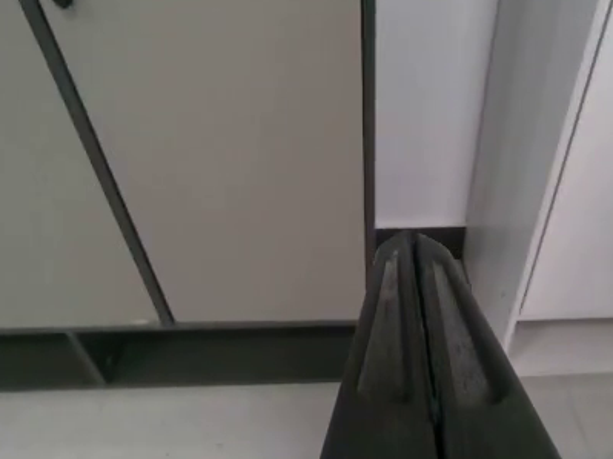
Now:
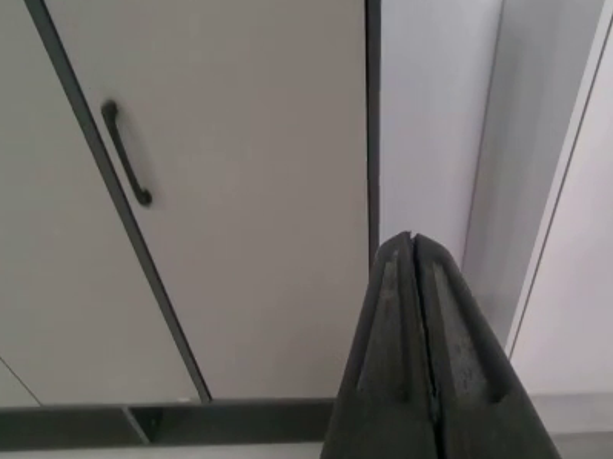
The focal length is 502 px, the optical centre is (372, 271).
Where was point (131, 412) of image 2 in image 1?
[80, 342]
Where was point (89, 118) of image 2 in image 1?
out of view
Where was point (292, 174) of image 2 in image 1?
out of view
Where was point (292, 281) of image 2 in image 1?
[267, 149]
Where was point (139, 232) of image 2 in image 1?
[63, 68]
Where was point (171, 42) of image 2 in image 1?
out of view
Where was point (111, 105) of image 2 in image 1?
out of view
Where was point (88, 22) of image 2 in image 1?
out of view
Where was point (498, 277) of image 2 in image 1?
[520, 170]
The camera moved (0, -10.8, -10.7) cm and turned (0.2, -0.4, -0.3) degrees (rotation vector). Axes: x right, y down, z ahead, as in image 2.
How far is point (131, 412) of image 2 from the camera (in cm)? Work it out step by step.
In image 1: (80, 342)
Lens distortion: small
Corrected for the turn = (80, 342) rotated by (-0.2, 0.4, 0.3) degrees = (84, 342)
Parallax in y = 342 - 412 = -70 px
Pixels from centre = 342 - 271 = 71 px
Depth = (focal length * move down - pixels from centre * move ahead) / parallax = (502 * (-10.8) - 71 * (-10.7)) / (-70) = (-5421.6 - (-759.7)) / (-70) = -4661.9 / (-70) = 66.6 cm
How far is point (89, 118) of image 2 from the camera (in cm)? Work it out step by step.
In image 1: out of view, so can't triangulate
Estimated depth: about 38.4 cm
